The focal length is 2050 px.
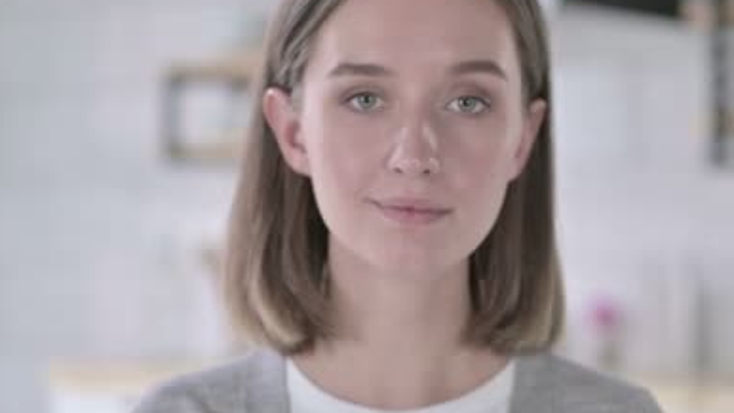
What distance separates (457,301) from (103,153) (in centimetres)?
435

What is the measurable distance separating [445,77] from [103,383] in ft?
12.1

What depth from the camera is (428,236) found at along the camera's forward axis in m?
1.52

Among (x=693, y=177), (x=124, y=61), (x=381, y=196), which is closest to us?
(x=381, y=196)

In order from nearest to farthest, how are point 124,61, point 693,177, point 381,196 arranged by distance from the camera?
point 381,196 → point 693,177 → point 124,61

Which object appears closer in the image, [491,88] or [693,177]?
[491,88]

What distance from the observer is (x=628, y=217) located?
4995 mm

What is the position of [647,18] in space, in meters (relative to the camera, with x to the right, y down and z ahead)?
(0.66, -0.45, 4.87)

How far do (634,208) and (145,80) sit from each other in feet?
5.18

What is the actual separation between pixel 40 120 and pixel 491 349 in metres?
4.52

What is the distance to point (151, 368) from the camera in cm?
510

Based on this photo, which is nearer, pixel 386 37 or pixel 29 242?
pixel 386 37

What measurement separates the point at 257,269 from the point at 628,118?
11.1ft

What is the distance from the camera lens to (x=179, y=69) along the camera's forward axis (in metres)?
5.59

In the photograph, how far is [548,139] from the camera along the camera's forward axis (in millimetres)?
1671

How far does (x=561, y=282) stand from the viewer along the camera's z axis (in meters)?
1.72

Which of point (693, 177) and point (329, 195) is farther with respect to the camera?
point (693, 177)

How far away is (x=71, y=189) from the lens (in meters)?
5.96

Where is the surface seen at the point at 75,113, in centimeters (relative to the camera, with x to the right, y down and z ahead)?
(-84, -27, 596)

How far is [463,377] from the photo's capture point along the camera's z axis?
1.63m

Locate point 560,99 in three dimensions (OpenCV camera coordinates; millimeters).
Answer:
(482, -266, 5134)

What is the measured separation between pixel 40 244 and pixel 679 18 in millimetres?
2142

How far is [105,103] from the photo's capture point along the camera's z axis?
589 cm
